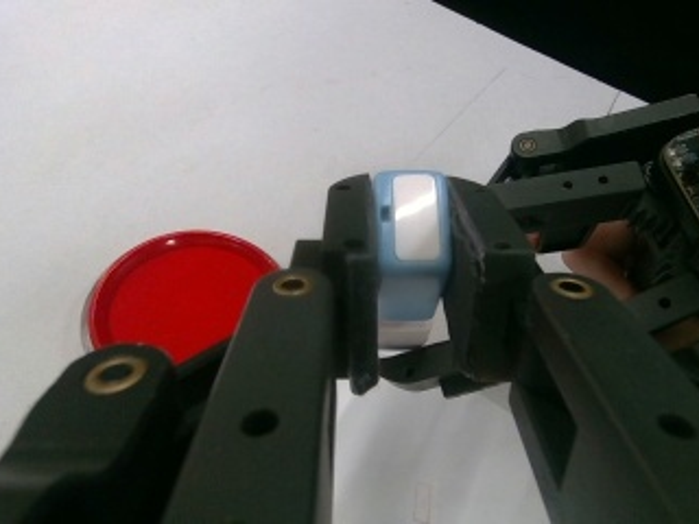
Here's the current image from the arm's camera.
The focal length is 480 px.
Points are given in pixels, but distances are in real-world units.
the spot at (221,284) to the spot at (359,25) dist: 287 millimetres.
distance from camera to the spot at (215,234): 210 millimetres.
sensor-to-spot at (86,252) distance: 212 millimetres.
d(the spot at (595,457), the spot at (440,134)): 286 millimetres.
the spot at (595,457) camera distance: 56 millimetres.
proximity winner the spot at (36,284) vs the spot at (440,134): The spot at (36,284).
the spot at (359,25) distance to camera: 391 millimetres.
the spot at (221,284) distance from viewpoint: 200 millimetres.
